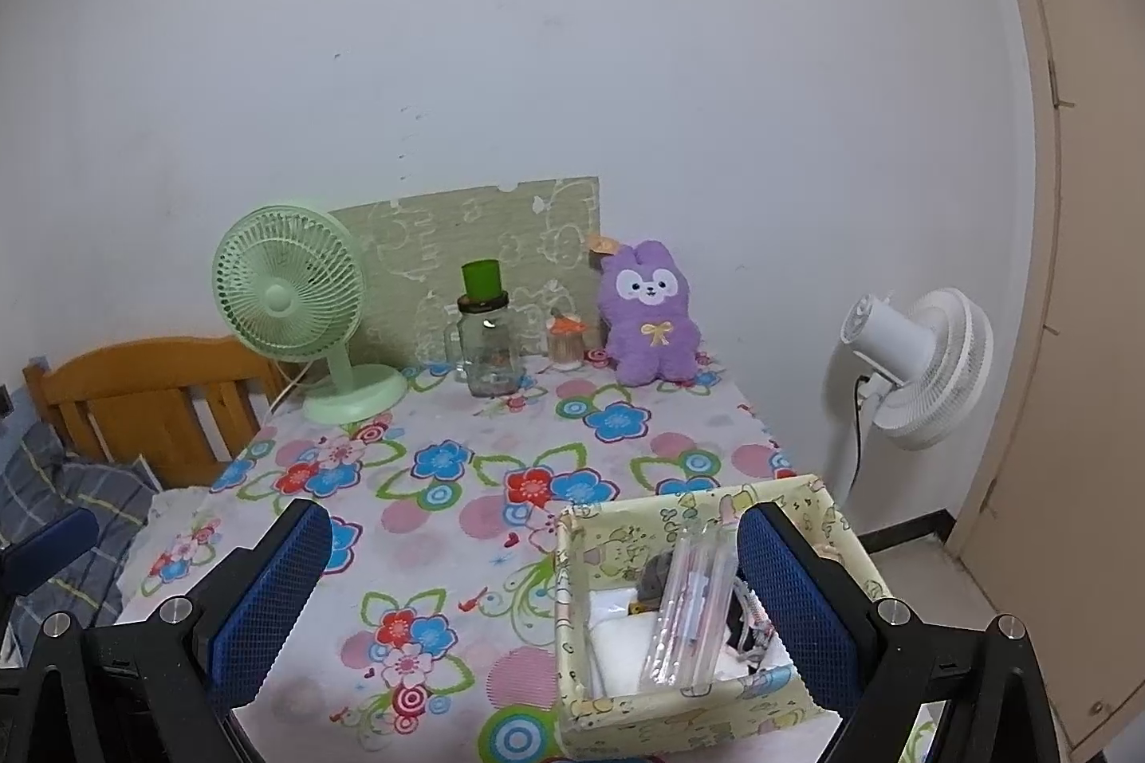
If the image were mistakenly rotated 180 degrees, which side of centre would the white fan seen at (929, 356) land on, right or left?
left
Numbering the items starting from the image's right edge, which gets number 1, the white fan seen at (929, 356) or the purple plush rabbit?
the white fan
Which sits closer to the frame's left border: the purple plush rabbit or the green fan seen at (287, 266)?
the green fan
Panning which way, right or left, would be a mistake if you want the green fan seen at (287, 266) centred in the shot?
right
